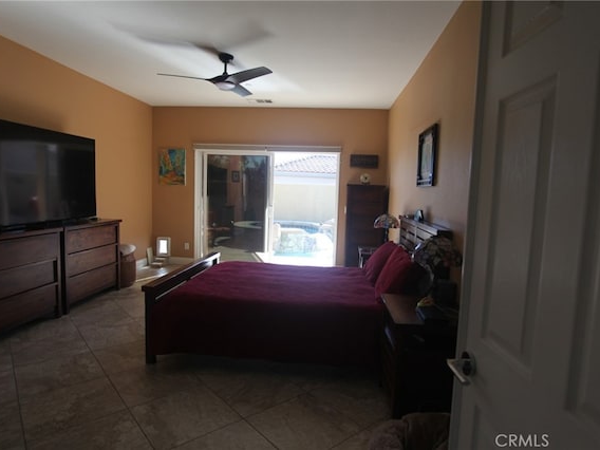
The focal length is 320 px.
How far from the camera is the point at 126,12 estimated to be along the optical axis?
8.40ft

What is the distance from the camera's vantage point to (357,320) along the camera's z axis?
224 centimetres

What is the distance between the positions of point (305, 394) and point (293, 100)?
4006mm

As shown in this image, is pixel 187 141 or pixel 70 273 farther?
pixel 187 141

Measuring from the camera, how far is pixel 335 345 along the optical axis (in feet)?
7.35

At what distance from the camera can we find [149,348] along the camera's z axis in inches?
96.3

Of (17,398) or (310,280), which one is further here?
(310,280)

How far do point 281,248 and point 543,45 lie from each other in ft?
17.4

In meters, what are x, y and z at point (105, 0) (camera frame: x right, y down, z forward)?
(-1.42, -1.64, 2.40)

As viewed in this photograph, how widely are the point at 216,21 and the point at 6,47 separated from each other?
2.13 m

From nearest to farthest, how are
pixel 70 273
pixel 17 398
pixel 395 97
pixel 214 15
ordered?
1. pixel 17 398
2. pixel 214 15
3. pixel 70 273
4. pixel 395 97

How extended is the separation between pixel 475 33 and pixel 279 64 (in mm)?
2044

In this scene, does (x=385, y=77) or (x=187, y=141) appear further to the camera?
(x=187, y=141)

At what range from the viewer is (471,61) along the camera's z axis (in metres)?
2.01

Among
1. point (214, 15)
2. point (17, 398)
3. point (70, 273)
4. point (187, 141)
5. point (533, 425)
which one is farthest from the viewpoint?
point (187, 141)

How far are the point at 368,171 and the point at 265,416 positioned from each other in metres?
4.02

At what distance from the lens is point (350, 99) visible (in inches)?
183

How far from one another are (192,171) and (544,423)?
18.2 ft

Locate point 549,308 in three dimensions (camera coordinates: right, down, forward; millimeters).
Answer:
(516, 173, 660)

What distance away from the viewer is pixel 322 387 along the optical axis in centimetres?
222

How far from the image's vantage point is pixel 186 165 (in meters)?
5.51

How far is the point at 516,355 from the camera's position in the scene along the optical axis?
2.49 feet

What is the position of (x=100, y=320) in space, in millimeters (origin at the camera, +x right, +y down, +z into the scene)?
(-1971, 947, 3259)
